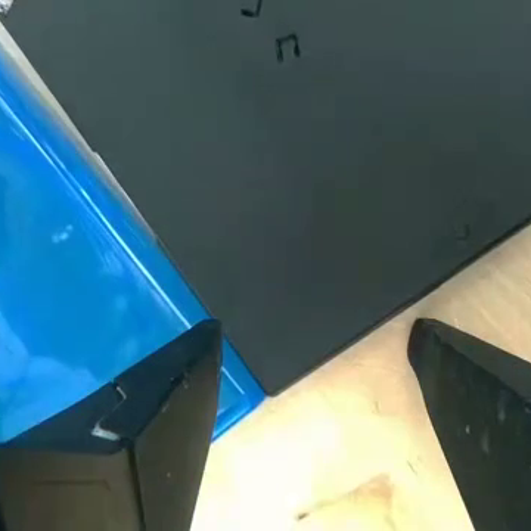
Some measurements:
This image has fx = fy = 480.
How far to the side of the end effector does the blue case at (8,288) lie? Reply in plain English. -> The side offset from the fingertips to the blue case at (8,288) works out to 10.2 centimetres left.
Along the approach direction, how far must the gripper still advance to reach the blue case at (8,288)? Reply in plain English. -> Moving straight along its axis, the tool tip reaches the level of the blue case at (8,288) after 4.8 centimetres.
